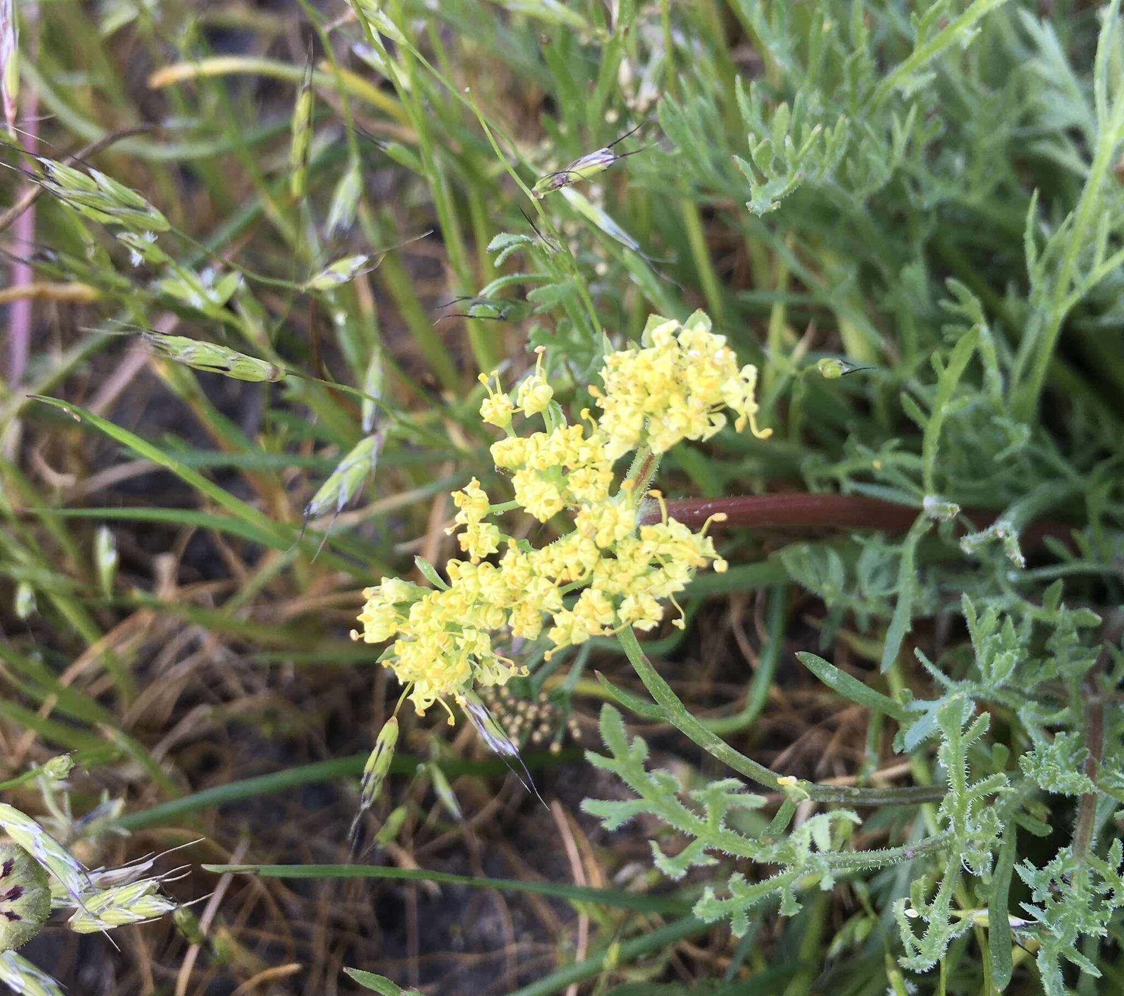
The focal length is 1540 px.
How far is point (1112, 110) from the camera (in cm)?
20.4
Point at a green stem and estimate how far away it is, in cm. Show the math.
Pixel: (747, 763)
Edge pixels: (617, 637), (939, 799)
Span in the image = √((939 − 617)² + (799 − 637)²) = 360 px
Real span ≈ 4.1 cm
Distance = focal length × real span / span in the image = 1540 × 4.1 / 360 = 17.5 cm
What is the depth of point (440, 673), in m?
0.171
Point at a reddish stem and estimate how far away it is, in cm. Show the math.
Pixel: (822, 515)
Edge pixels: (643, 505), (1068, 528)
Span in the image = √((1068 − 643)² + (528 − 505)²) = 426 px
Real span ≈ 5.6 cm
Distance = focal length × real span / span in the image = 1540 × 5.6 / 426 = 20.2 cm
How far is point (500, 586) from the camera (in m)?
0.169
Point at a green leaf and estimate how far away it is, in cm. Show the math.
Pixel: (472, 882)
Edge pixels: (206, 865), (685, 901)
Span in the image = √((685 − 206)² + (901 − 865)²) = 480 px
Real span ≈ 6.5 cm
Distance = focal length × real span / span in the image = 1540 × 6.5 / 480 = 20.9 cm
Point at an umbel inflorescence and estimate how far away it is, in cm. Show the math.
Pixel: (578, 490)
Edge pixels: (409, 696), (726, 345)
Span in the image = √((726 − 409)² + (696 − 345)²) = 473 px
Real span ≈ 5.2 cm
Distance = focal length × real span / span in the image = 1540 × 5.2 / 473 = 16.9 cm
